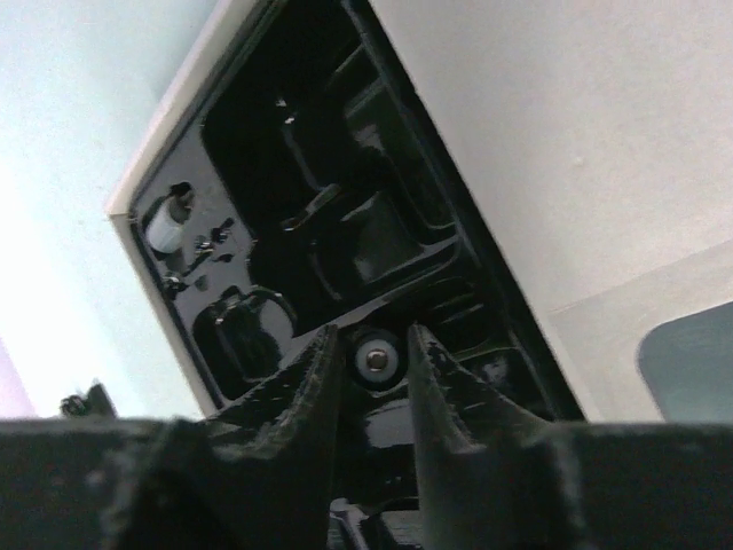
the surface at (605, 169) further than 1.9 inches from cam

Yes

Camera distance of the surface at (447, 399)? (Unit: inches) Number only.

3.4

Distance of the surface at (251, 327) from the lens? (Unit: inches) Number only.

9.3

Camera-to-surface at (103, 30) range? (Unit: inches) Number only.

13.7

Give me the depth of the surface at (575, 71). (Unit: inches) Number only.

4.3

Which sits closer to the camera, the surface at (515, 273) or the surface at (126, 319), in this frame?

surface at (515, 273)

